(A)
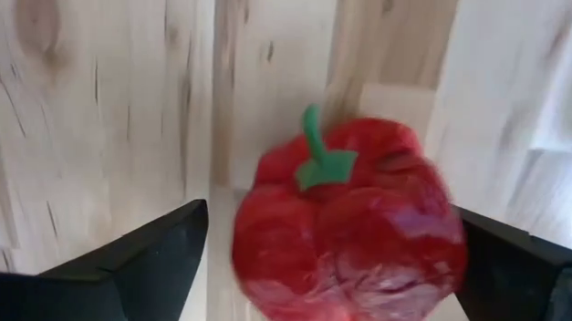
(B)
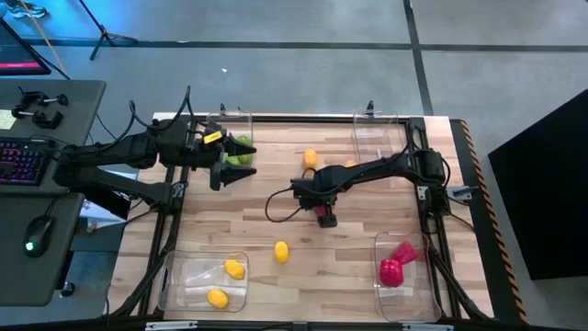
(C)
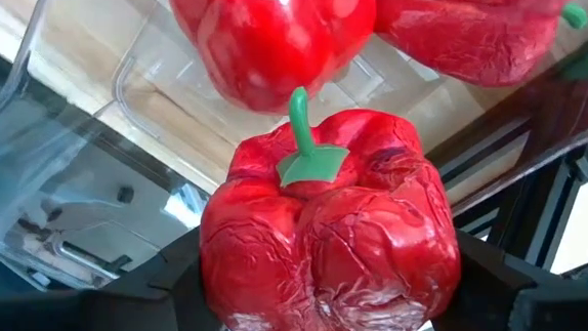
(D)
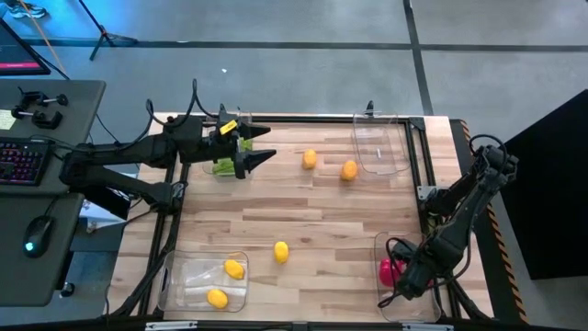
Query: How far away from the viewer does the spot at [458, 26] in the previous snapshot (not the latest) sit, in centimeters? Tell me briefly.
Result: Close to 12.9 cm.
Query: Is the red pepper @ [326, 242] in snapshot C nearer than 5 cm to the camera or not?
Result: No
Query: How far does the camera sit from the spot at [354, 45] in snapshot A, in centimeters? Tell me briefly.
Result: About 11.3 cm.
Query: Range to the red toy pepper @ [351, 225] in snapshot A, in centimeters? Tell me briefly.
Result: About 7.4 cm.
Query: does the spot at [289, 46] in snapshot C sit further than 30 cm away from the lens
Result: No
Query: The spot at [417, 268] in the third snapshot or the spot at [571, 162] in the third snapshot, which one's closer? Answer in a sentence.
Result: That's the spot at [417, 268] in the third snapshot.
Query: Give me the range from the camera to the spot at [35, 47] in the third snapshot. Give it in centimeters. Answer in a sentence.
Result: The camera is 20.1 cm from the spot at [35, 47] in the third snapshot.
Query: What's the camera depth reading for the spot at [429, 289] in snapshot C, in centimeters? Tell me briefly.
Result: Looks like 7.0 cm.
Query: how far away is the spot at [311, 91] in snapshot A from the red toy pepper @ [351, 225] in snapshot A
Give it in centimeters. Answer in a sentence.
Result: It's about 6.3 cm.
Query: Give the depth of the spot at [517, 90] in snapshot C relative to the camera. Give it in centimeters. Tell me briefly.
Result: 20.3 cm.
